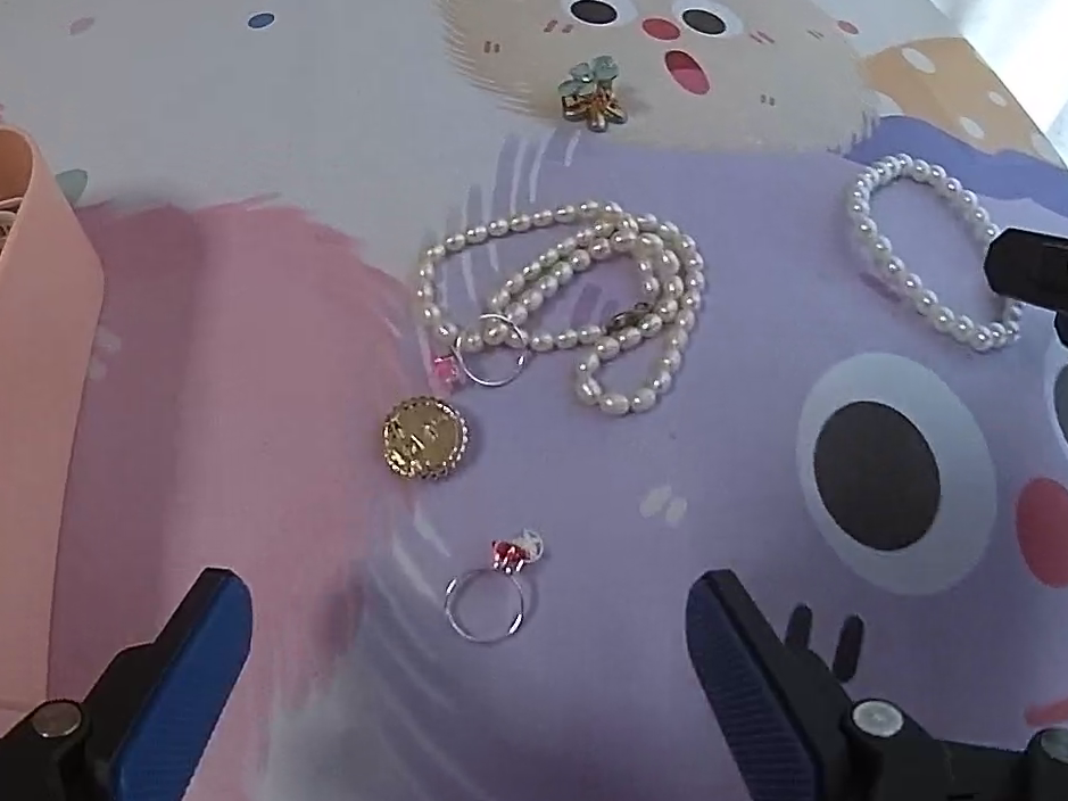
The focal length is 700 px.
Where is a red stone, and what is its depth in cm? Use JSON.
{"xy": [489, 600], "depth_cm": 14.4}
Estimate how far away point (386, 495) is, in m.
0.155
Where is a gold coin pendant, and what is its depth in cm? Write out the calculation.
Pixel: (424, 440)
Edge pixels: (382, 438), (469, 438)
Span in pixels = 469 − 382 = 87 px
Real span ≈ 2.0 cm
Distance from the camera = focal length × real span ÷ span in pixels = 700 × 2.0 ÷ 87 = 16.1 cm
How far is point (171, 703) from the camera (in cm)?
8.2
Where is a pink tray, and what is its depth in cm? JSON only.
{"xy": [11, 394], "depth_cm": 13.0}
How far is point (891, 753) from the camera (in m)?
0.061
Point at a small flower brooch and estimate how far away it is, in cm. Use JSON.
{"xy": [594, 95], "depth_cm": 20.6}
